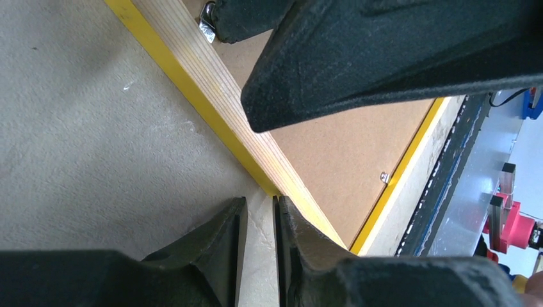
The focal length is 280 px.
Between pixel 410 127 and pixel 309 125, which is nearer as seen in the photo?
pixel 309 125

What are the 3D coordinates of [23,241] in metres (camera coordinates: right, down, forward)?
(-0.084, 0.028, 0.091)

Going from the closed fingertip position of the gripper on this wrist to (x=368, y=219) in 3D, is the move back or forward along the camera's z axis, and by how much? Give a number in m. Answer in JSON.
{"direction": "forward", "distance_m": 0.104}

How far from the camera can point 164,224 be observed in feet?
0.41

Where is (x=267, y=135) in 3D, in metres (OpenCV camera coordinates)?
(-0.004, -0.010, 0.134)

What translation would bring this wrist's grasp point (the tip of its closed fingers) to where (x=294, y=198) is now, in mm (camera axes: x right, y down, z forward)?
(19, -1, 10)

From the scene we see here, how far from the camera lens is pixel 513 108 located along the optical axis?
69.0 centimetres

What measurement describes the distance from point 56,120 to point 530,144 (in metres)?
1.54

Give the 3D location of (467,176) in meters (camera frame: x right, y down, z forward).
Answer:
(0.352, 0.037, 0.501)

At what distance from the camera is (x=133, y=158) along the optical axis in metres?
0.11

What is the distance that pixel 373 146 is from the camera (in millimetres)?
232

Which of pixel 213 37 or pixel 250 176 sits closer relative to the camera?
pixel 213 37

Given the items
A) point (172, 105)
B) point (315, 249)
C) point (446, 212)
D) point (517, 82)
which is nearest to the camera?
point (517, 82)

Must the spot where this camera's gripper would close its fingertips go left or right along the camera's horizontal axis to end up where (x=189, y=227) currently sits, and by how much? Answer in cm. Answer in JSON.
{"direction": "left", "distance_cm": 3.4}

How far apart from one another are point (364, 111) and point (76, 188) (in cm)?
18.8

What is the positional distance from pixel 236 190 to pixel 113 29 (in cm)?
8.9

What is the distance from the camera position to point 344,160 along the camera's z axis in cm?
20.8

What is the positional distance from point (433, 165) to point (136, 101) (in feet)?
1.27

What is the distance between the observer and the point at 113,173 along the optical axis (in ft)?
0.34

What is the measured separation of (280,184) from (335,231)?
9.7 centimetres

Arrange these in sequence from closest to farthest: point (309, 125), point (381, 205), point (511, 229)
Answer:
point (309, 125)
point (381, 205)
point (511, 229)

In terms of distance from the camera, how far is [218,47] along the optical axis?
0.12 metres

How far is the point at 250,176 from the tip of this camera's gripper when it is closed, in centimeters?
1.6

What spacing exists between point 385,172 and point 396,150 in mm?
26

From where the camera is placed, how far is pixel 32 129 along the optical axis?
3.38 inches

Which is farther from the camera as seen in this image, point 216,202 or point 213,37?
point 216,202

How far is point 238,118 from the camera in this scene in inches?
4.71
